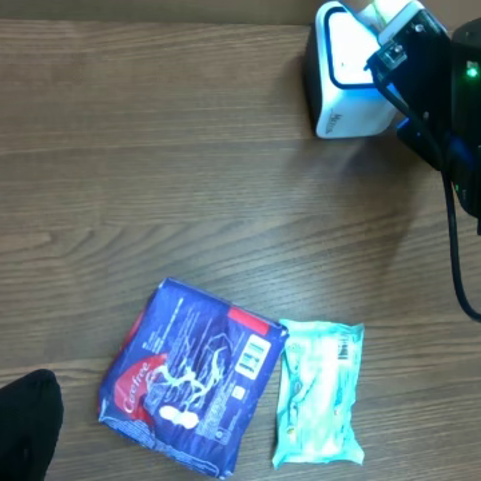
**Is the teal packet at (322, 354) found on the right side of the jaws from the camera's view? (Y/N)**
Y.

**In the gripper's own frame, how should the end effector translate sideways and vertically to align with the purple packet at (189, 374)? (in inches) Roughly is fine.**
left 3, then down 7

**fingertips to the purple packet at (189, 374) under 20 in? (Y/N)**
Y.

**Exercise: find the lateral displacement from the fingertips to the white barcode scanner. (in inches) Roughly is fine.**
right 3

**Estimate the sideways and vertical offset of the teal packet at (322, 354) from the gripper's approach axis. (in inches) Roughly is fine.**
right 1, then down 8

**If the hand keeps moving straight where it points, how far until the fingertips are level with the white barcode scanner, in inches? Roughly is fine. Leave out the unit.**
16

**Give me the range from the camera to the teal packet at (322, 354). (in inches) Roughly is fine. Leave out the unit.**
16

